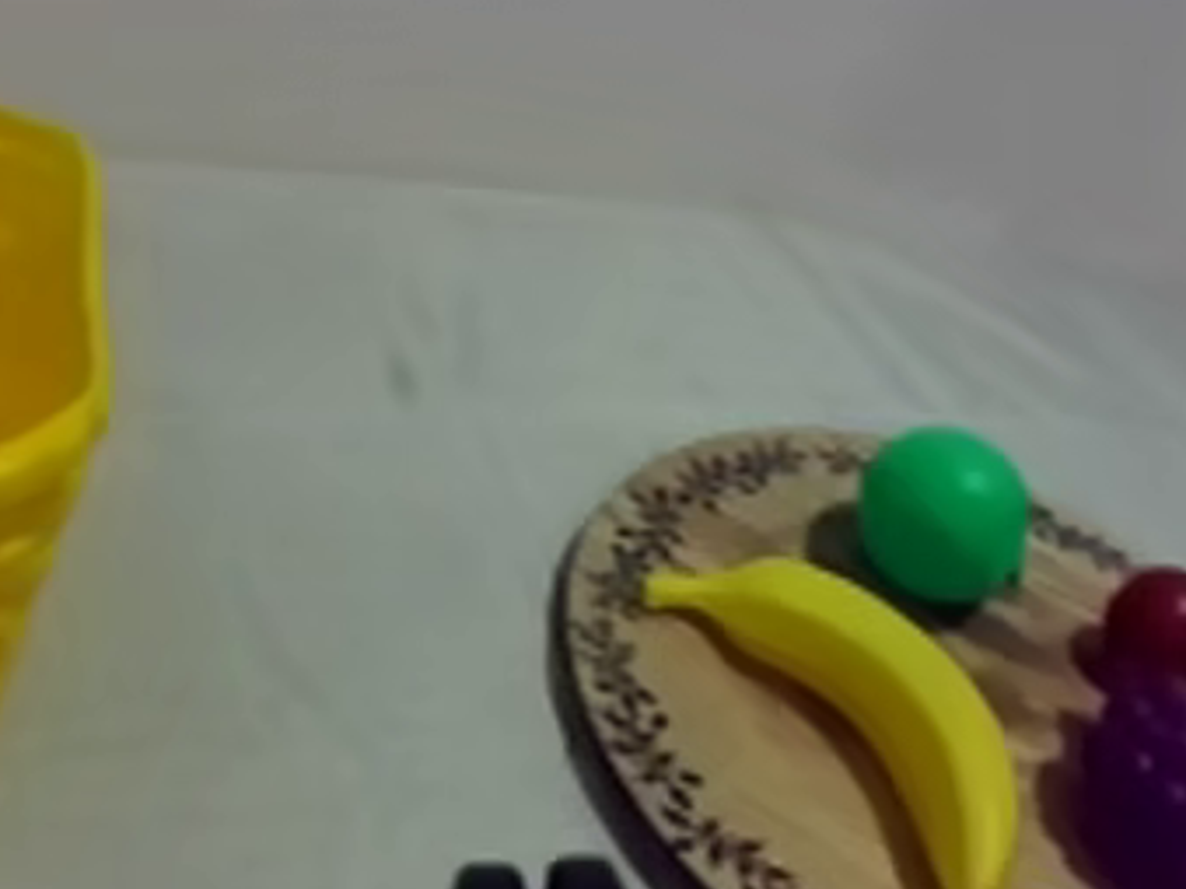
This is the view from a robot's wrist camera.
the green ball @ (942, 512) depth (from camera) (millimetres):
472
